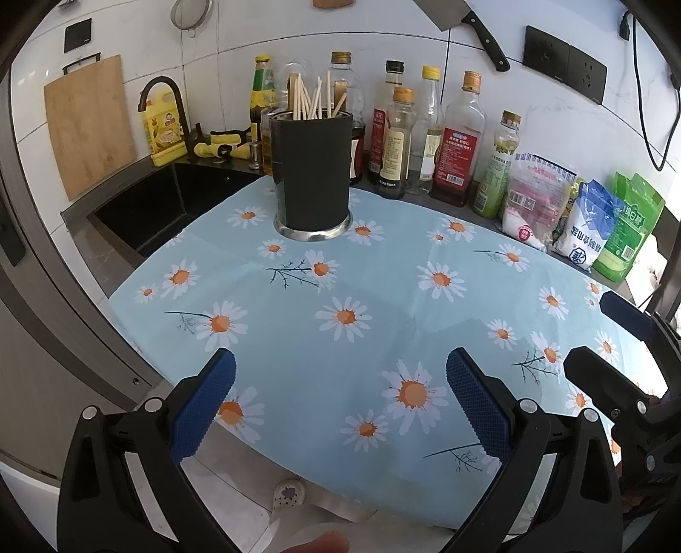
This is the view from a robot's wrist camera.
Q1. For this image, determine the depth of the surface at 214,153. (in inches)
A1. 23.1 inches.

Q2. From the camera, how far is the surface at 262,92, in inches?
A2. 18.2 inches.

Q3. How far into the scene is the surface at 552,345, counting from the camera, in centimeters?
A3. 23.9 centimeters.

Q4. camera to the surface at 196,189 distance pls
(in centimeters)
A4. 65.2 centimeters.

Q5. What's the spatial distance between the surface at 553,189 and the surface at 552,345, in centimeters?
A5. 25.6 centimeters.

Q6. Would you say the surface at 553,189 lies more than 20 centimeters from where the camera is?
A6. Yes.

